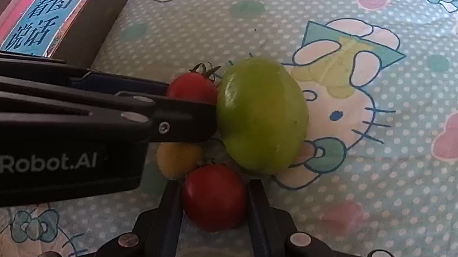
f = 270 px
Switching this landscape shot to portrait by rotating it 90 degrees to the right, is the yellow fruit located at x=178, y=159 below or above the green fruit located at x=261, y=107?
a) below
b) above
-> b
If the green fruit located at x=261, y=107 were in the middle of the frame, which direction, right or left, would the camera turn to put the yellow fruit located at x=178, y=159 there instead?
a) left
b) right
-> a
